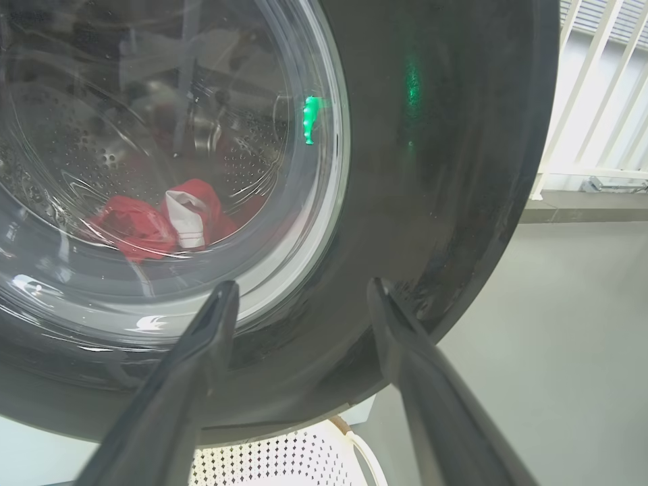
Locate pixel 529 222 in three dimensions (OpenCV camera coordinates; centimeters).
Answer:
(100.5, -9.8, 165.6)

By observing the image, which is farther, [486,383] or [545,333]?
[545,333]

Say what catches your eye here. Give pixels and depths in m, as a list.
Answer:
- clothes (142, 227): 0.361 m

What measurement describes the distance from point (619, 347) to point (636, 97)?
1.536 metres

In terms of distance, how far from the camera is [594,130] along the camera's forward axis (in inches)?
67.70

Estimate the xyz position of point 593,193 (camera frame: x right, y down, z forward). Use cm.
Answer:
(156.2, -28.7, 196.0)

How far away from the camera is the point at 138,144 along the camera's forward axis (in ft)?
1.097

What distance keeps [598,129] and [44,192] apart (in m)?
2.277

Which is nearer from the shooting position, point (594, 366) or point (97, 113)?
point (97, 113)

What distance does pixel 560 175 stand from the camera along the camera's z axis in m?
1.827

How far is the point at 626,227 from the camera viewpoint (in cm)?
180.7

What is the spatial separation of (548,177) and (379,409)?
1.718 meters

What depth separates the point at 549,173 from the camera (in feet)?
5.775

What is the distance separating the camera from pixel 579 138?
173.4 cm

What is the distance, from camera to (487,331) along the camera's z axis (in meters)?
0.876

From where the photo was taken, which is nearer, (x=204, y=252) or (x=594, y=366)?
(x=204, y=252)

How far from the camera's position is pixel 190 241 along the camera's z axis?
377 millimetres

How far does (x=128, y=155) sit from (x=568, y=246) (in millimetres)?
1701
